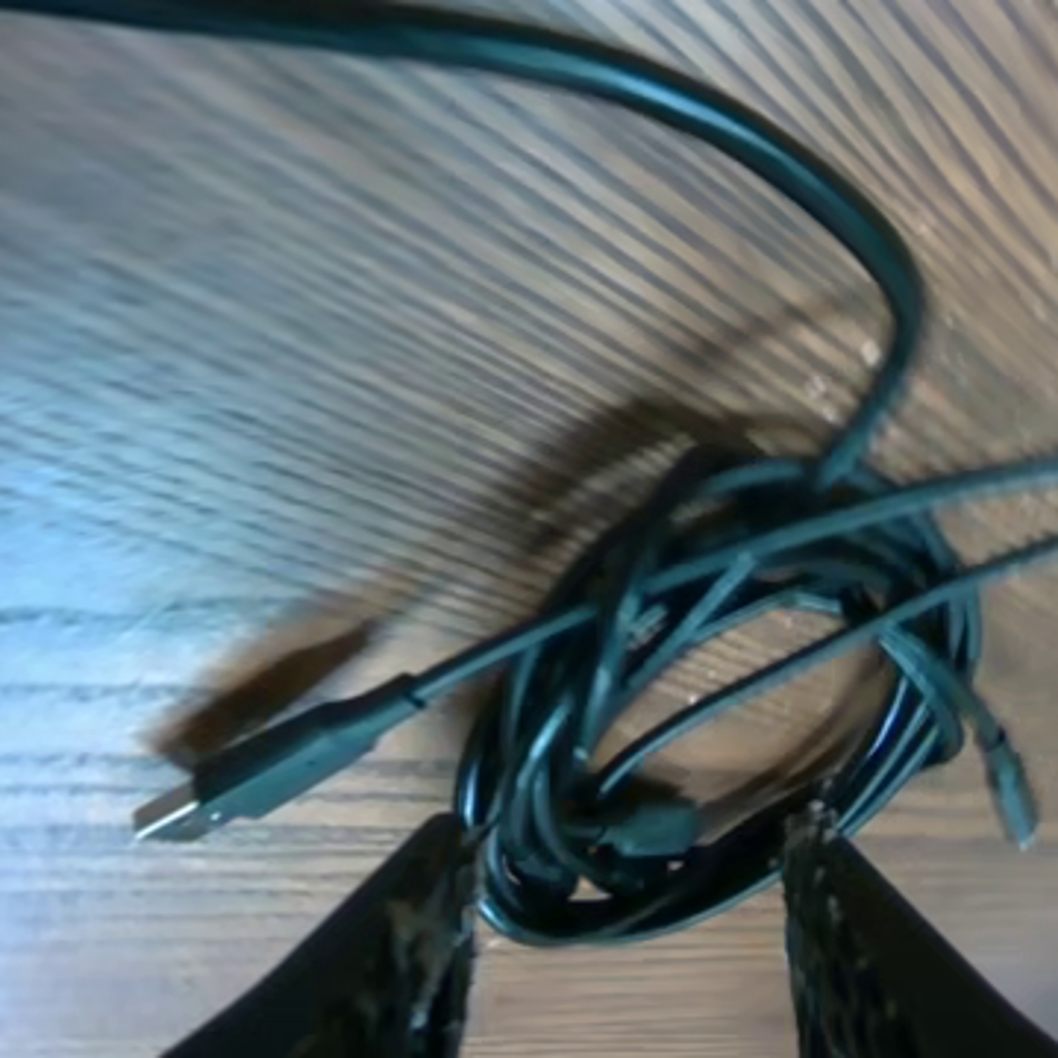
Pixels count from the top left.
- How long is the small connector seen at column 254, row 777 from one end to the other? I need it in metres. Reply in plain English.
- The length of the small connector seen at column 254, row 777 is about 0.055 meters.
- open gripper how much for the small connector seen at column 254, row 777? I need it in metres. Reply in plain English.
- Edge to edge, the small connector seen at column 254, row 777 spans 0.013 meters.
- Compute the depth of the small connector seen at column 254, row 777 in camera coordinates. I need it in metres. Reply in plain English.
- Relative to the camera, the small connector seen at column 254, row 777 sits at a depth of 0.155 meters.
